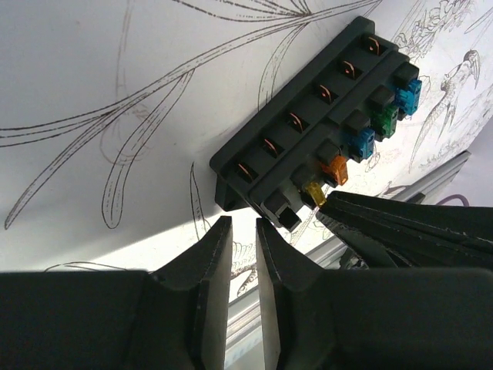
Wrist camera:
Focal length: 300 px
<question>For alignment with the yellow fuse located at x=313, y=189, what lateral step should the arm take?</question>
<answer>3.5 centimetres to the right.</answer>
